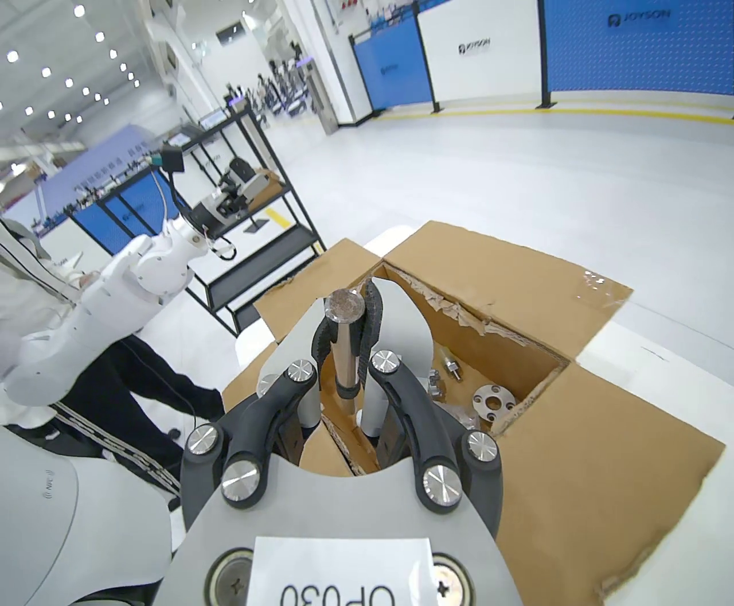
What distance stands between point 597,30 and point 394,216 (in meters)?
2.078

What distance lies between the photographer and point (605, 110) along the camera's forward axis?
1.934 m

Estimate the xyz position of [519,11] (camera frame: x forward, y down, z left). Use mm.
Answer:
(2062, -2400, -1427)

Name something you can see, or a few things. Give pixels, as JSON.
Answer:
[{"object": "rod", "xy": [344, 340]}]

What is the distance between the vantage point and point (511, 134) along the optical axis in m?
2.244

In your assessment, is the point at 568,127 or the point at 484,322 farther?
the point at 568,127

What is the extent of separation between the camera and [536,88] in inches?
93.05

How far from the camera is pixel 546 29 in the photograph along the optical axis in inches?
78.75

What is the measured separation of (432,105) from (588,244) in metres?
3.368

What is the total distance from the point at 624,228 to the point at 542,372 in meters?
1.477

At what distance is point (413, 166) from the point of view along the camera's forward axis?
2.615 m

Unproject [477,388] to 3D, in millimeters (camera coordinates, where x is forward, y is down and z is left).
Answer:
(431, 150, -198)

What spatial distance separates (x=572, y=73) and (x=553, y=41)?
0.302 metres

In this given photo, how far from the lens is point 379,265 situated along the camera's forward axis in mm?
483

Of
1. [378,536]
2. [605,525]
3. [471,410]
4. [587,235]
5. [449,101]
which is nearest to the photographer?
[378,536]

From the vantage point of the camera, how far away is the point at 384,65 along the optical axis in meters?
3.584

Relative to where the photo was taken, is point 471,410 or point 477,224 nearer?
point 471,410

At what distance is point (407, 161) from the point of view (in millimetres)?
2739
